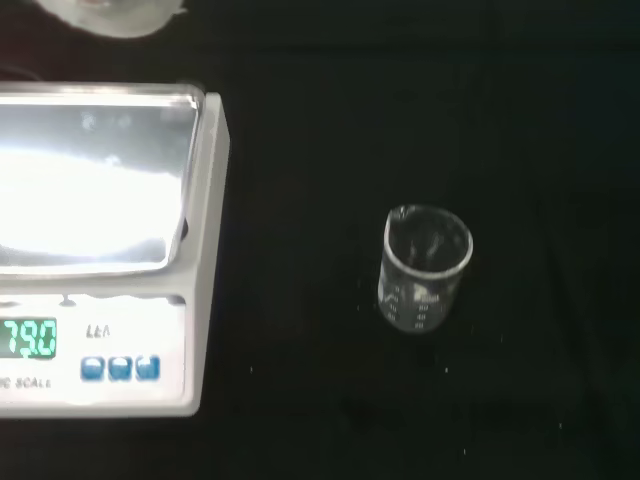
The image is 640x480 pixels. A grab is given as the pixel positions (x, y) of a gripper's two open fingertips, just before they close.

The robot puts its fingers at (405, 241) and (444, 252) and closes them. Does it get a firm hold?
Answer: No

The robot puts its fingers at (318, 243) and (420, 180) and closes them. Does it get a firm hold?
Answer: No

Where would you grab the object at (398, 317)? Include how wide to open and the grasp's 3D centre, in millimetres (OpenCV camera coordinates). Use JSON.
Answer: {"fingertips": [[363, 249], [480, 280]], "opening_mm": 75, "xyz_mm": [62, 15, 387]}

